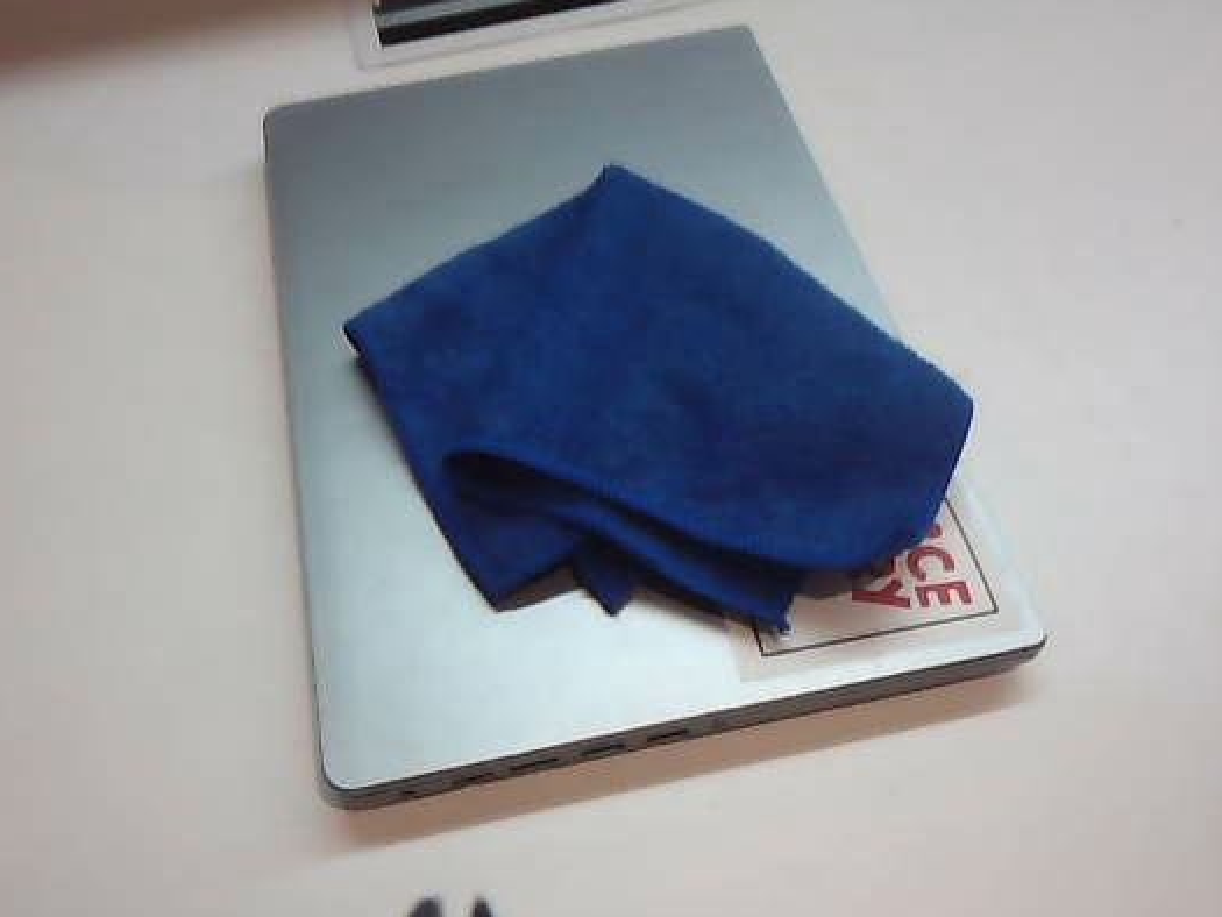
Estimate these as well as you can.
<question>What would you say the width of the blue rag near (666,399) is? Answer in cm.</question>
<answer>16 cm or so.</answer>
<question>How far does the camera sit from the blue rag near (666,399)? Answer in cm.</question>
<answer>The camera is 35 cm from the blue rag near (666,399).</answer>
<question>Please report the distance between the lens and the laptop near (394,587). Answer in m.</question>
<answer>It's roughly 0.35 m from the lens.</answer>
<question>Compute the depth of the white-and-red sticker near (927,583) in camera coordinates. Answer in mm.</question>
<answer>338 mm, roughly.</answer>
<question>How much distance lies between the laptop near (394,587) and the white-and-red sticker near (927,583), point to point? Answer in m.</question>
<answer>It comes to 0.17 m.</answer>
